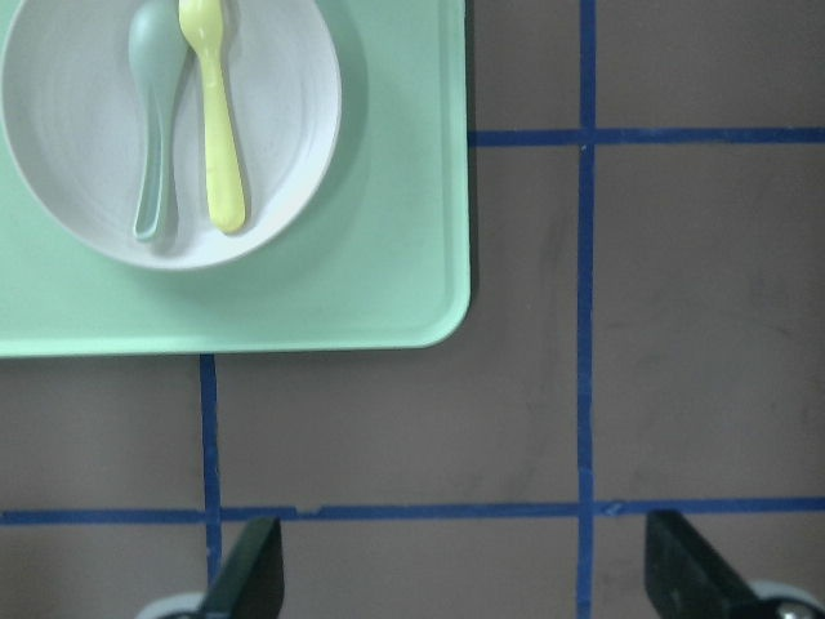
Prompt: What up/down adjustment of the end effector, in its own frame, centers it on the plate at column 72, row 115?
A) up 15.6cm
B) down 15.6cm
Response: A) up 15.6cm

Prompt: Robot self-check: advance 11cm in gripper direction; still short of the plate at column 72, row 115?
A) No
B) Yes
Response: B) Yes

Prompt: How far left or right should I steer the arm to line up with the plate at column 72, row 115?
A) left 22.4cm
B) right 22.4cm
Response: A) left 22.4cm

